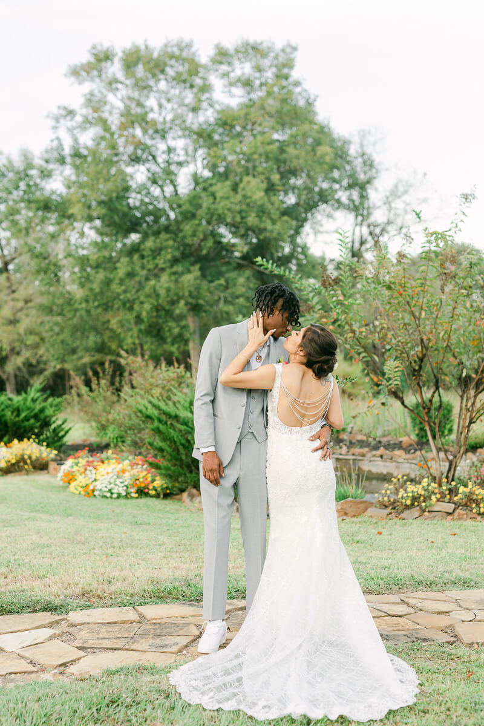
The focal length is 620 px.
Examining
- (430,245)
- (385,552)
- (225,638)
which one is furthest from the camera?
(430,245)

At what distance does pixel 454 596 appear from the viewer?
4.14m

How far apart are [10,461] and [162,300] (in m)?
10.3

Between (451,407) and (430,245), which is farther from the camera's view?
(451,407)

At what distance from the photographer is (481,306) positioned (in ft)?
22.3

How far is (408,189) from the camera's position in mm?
26906

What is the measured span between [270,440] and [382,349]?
5.06 m

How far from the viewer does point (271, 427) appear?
3.25m

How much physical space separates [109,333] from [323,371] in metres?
23.0

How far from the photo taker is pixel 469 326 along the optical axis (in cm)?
700

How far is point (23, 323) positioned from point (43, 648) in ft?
84.0

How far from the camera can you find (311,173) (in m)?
23.5

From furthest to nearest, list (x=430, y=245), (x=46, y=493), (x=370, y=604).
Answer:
(x=46, y=493), (x=430, y=245), (x=370, y=604)

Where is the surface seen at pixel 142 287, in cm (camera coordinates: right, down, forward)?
(-338, -258, 2100)

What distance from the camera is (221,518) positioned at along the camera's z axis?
330cm

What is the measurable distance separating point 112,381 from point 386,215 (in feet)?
45.8

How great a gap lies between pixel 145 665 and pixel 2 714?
73 cm

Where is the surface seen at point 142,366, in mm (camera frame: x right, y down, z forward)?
(-1906, 64, 11828)

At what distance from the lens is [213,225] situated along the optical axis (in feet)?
71.2

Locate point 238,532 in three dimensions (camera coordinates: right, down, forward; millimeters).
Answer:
(-34, 1720, 6285)

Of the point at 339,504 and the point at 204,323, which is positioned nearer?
the point at 339,504

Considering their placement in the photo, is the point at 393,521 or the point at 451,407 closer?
the point at 393,521

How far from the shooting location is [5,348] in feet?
91.1
